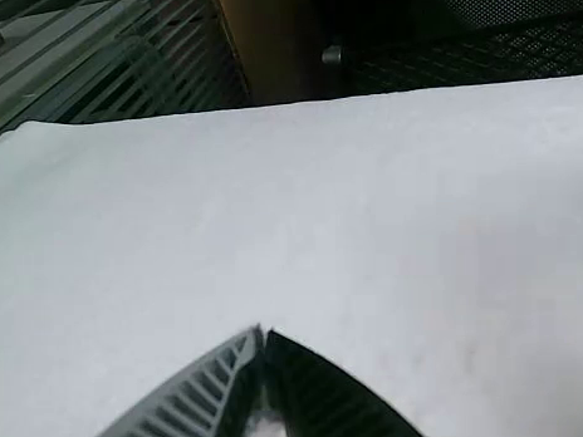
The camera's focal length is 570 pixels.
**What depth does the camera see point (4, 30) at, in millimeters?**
765 millimeters.

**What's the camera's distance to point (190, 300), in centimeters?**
33.0 centimeters.

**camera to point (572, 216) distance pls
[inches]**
12.1 inches.

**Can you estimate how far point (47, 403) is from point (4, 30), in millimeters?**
638 millimeters.

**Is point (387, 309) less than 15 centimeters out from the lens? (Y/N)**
N.

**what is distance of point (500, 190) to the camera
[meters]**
0.342 meters.

